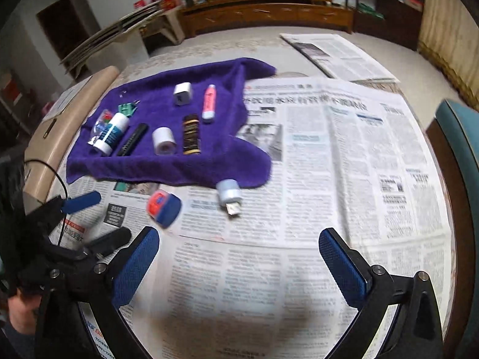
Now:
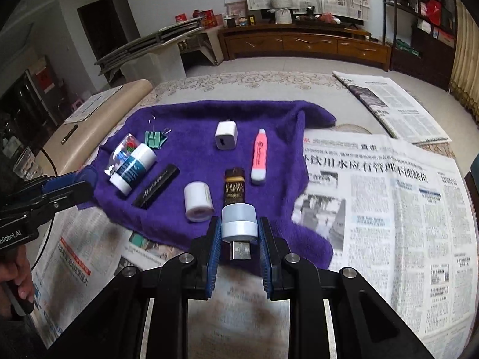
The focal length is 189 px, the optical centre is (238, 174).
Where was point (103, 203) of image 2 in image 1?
[90, 164]
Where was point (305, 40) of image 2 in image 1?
[264, 10]
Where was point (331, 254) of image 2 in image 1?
[269, 162]
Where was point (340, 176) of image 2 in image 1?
[278, 109]
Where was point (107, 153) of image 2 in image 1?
[88, 130]
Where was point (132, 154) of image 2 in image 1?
[110, 122]
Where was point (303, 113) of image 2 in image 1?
[243, 67]
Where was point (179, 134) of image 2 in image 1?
[147, 102]
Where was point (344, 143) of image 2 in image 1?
[281, 85]
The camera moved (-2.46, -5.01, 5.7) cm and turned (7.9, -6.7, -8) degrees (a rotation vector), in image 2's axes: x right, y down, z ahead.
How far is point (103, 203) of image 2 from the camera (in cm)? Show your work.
Same point in image 1: (90, 164)
Lens distortion: too large to triangulate
Estimated depth ≈ 20.0 cm
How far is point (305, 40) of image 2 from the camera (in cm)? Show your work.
Same point in image 1: (264, 10)
Lens distortion: too large to triangulate
Estimated depth ≈ 141.3 cm
